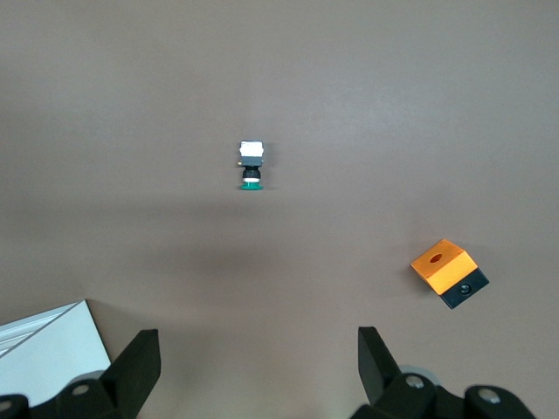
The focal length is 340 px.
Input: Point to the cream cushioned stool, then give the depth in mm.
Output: I don't see any cream cushioned stool in this image.
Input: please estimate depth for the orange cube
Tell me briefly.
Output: Estimated at 510 millimetres.
